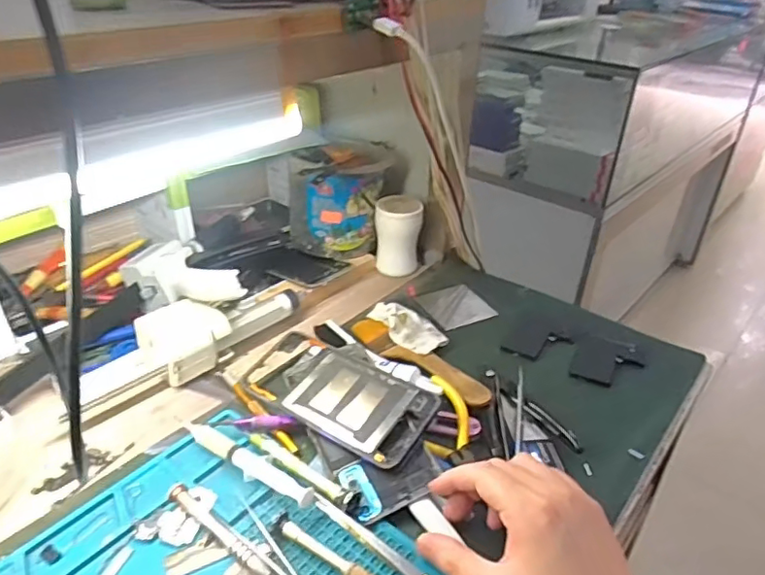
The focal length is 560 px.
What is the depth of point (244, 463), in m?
0.411
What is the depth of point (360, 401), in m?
0.448
